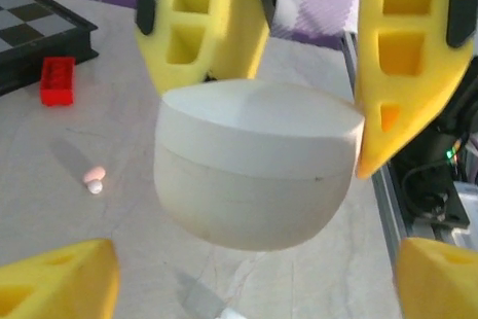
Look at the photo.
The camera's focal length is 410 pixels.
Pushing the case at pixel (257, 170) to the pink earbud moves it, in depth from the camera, farther
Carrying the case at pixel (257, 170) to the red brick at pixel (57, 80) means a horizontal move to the left in the frame.
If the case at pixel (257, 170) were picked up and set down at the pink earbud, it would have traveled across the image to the left.
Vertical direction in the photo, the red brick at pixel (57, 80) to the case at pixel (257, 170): down.
